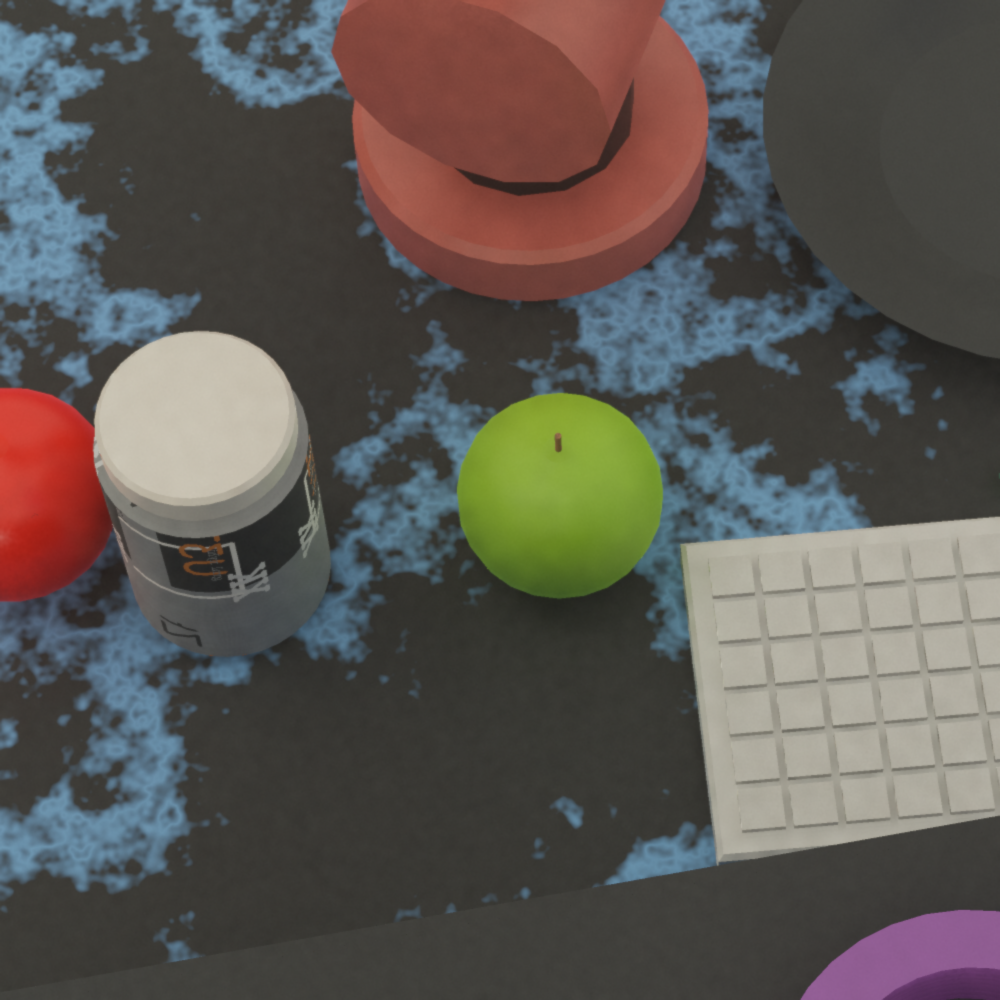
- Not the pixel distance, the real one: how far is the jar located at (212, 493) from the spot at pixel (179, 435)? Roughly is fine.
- about 3 centimetres
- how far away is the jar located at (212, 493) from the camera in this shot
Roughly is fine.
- about 107 centimetres
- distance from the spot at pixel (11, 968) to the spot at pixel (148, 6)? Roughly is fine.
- about 43 centimetres
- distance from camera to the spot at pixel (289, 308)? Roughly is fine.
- about 125 centimetres
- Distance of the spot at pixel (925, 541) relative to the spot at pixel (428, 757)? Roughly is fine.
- about 21 centimetres
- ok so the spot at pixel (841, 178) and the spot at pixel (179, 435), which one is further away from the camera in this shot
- the spot at pixel (841, 178)
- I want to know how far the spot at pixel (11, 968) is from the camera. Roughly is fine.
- about 112 centimetres
